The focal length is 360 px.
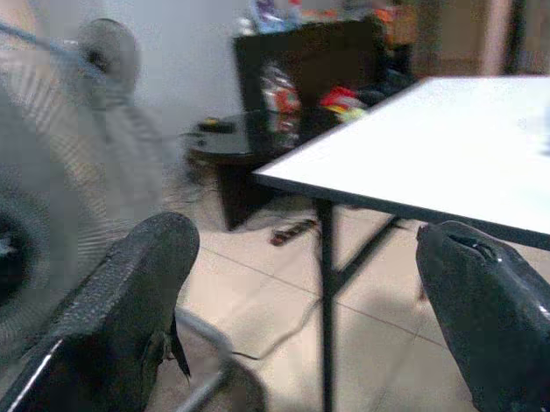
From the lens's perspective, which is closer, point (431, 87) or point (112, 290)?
point (112, 290)

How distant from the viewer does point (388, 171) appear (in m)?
0.439

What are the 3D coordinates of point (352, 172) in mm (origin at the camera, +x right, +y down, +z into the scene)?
(99, -42, 452)

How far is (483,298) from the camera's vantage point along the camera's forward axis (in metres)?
0.070

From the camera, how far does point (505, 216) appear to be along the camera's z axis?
0.317 m

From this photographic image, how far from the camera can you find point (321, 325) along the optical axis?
63.2cm

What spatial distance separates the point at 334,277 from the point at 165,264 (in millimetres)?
507

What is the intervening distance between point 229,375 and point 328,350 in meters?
0.229

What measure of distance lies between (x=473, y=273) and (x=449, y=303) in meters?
0.013

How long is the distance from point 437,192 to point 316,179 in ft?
0.462

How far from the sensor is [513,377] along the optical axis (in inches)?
2.46

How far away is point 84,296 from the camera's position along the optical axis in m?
0.062

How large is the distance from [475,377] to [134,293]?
2.79 inches

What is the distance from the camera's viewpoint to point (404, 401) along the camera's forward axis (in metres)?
0.818

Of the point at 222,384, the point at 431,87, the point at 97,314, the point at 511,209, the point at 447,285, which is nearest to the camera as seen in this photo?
the point at 97,314

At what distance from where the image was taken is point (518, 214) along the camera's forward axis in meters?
0.317

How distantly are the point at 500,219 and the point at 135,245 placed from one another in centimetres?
33.2

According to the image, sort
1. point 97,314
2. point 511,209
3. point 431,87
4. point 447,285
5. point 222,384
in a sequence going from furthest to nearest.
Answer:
point 431,87
point 222,384
point 511,209
point 447,285
point 97,314

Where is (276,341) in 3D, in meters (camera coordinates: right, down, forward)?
(0.004, 0.380, 0.995)

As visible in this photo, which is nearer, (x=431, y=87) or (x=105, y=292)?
(x=105, y=292)

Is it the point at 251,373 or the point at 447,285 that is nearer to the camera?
the point at 447,285

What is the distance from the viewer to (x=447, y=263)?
3.26 inches

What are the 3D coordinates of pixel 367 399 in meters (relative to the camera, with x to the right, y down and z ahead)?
(0.218, 0.456, 0.835)
